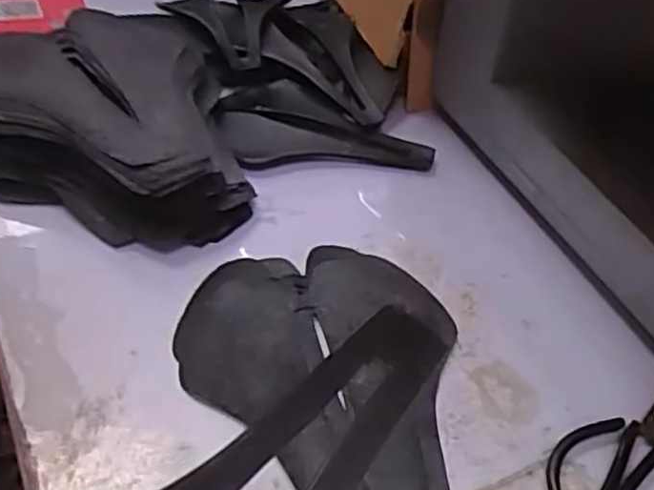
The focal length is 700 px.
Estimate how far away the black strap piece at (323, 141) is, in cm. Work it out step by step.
Edge pixels: (224, 139), (435, 150)
True size ~ 21.0 cm
Apparent size = sqrt((435 - 224)**2 + (150 - 139)**2) = 211 px
Distance from the camera = focal length * true size / apparent size = 700 * 21.0 / 211 = 69.7 cm
